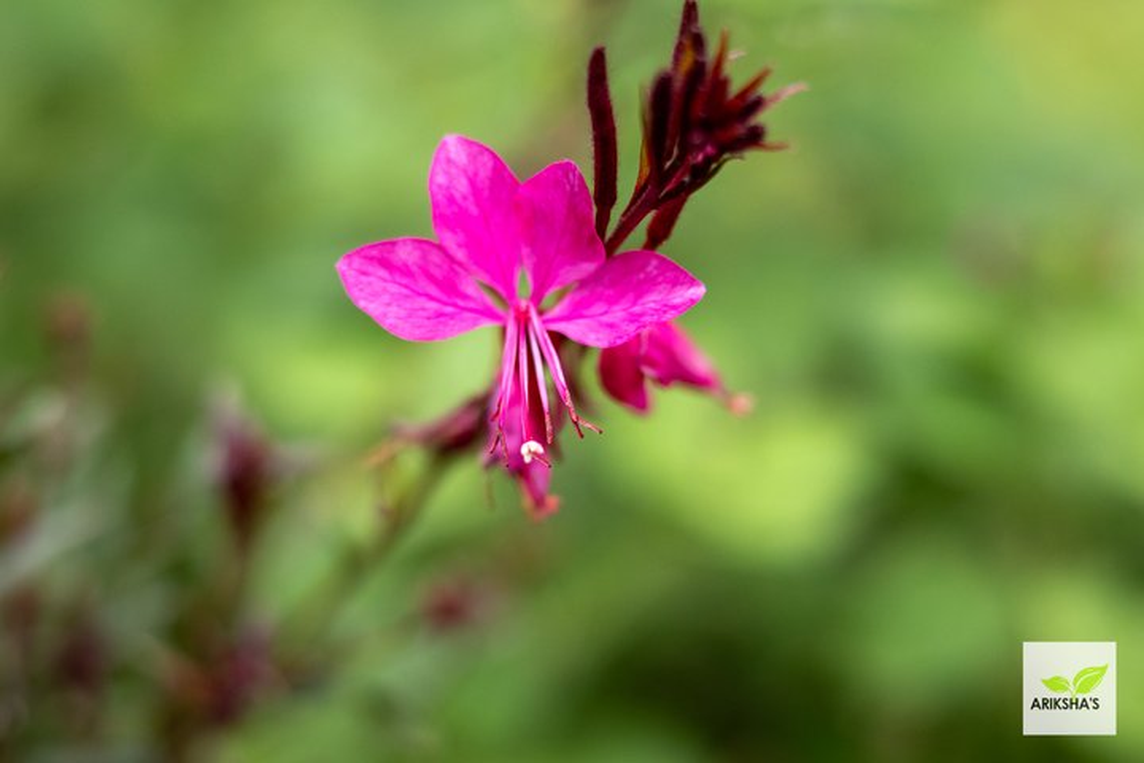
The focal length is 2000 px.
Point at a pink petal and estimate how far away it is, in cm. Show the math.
Location: (475, 210)
Edge pixels: (452, 135), (506, 299)
Size in pixels = √((506 - 452)² + (299 - 135)²) = 173 px
Physical size ≈ 1.6 cm
Depth = focal length · physical size / size in pixels = 2000 · 1.6 / 173 = 18.5 cm
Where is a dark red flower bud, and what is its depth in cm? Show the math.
Location: (602, 140)
Edge pixels: (598, 48), (602, 237)
Size in pixels = √((602 - 598)² + (237 - 48)²) = 189 px
Physical size ≈ 1.7 cm
Depth = focal length · physical size / size in pixels = 2000 · 1.7 / 189 = 18.0 cm
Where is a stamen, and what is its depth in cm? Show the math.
Location: (558, 375)
Edge pixels: (529, 312), (582, 436)
Size in pixels = √((582 - 529)² + (436 - 312)²) = 135 px
Physical size ≈ 1.3 cm
Depth = focal length · physical size / size in pixels = 2000 · 1.3 / 135 = 19.3 cm
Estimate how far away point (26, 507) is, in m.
0.251
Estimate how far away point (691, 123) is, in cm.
17.7
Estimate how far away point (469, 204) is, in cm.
18.7
